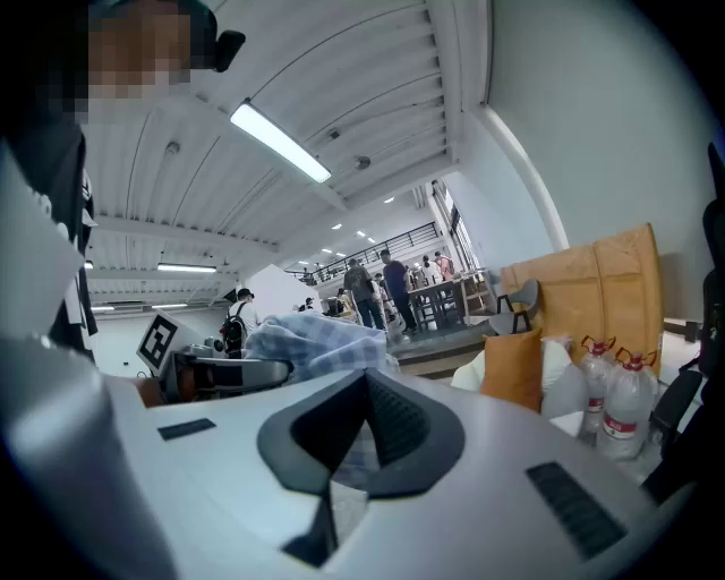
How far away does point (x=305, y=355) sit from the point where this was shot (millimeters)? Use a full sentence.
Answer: Seen from the camera, point (x=305, y=355) lies at a depth of 164 mm.
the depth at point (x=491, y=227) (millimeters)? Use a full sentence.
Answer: Point (x=491, y=227) appears at a camera distance of 1970 mm.
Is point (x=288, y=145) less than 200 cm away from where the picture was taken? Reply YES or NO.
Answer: YES
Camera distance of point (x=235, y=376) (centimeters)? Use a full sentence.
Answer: Point (x=235, y=376) appears at a camera distance of 14.0 cm.
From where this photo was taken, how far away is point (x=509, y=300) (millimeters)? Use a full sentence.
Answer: The distance between the lens and point (x=509, y=300) is 1560 mm.
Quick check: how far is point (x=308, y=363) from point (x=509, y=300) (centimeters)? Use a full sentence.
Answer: Measured in 3D, the distance from point (x=308, y=363) to point (x=509, y=300) is 217.6 cm.
